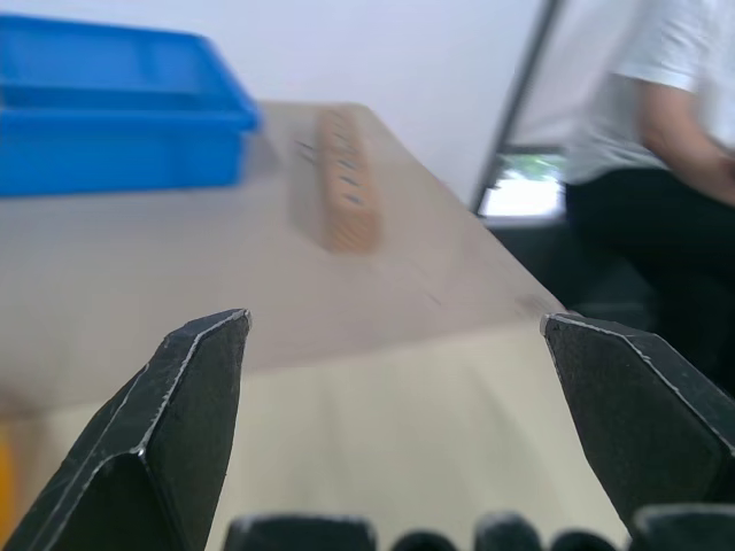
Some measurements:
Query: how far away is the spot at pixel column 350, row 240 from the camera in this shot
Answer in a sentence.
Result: Relative to the camera, the spot at pixel column 350, row 240 sits at a depth of 32.0 centimeters.
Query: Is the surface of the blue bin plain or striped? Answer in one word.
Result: Plain
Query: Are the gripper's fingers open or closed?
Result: The gripper's fingers are open, with nothing held between them.
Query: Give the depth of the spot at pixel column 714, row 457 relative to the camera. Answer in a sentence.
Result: The spot at pixel column 714, row 457 has a depth from the camera of 5.8 centimeters.
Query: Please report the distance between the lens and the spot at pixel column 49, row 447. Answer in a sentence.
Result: The image puts the spot at pixel column 49, row 447 at a depth of 17.4 centimeters.
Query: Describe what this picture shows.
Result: Two dark gripper fingers reach over a pale tabletop holding a blue plastic bin and a long tan block-like object, with a person in a white shirt off to the right.
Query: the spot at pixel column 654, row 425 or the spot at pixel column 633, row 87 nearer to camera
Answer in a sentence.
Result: Of the spot at pixel column 654, row 425 and the spot at pixel column 633, row 87, nearest the camera position is the spot at pixel column 654, row 425.
